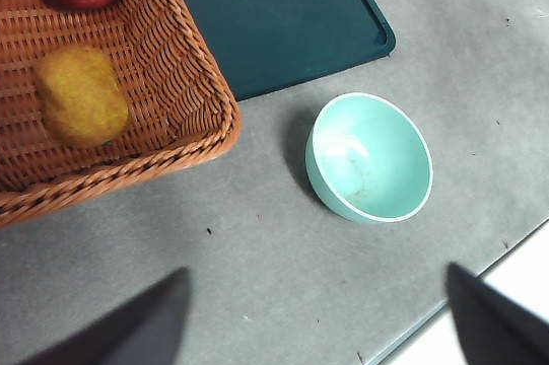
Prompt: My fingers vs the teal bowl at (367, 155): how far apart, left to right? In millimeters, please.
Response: 47 mm to the right

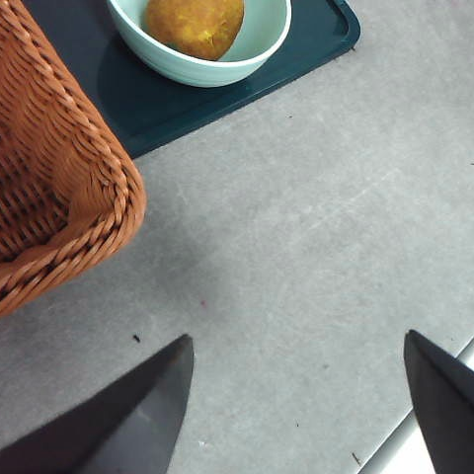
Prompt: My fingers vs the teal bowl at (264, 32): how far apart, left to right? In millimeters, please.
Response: 27 mm to the left

